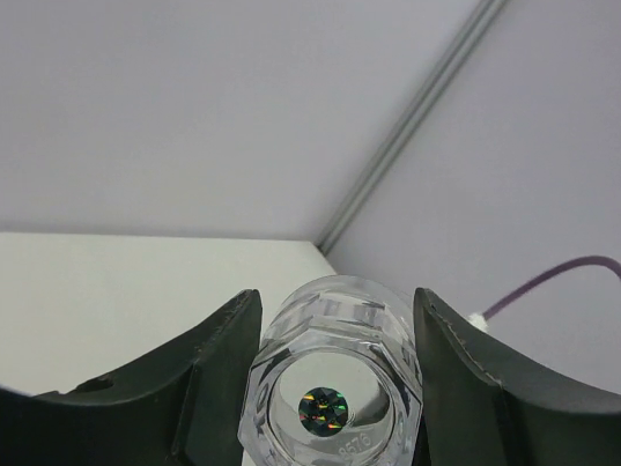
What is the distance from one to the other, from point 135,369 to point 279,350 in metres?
0.044

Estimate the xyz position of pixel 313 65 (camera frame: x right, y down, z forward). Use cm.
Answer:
(0.6, -24.3, 66.1)

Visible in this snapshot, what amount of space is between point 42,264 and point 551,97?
0.767 m

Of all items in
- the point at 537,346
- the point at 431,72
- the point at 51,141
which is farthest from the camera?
the point at 431,72

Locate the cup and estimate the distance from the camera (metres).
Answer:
(333, 409), 0.119 metres

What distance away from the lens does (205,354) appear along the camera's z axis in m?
0.093

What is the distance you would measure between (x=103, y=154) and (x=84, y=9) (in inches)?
6.85

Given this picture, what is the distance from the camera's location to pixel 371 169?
0.914 metres

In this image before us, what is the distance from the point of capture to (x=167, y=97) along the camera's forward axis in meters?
0.569

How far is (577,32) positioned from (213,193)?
2.035ft

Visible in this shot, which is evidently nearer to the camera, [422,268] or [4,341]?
[4,341]

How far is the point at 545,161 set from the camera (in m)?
0.705

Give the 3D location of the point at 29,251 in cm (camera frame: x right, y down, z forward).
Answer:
(-34.3, 2.3, 56.4)

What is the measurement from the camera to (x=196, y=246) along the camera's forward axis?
29.35 inches

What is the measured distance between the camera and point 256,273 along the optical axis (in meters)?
0.777

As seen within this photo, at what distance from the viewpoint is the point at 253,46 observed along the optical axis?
587 millimetres

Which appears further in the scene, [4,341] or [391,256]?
[391,256]

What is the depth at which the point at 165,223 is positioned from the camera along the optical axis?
0.716m
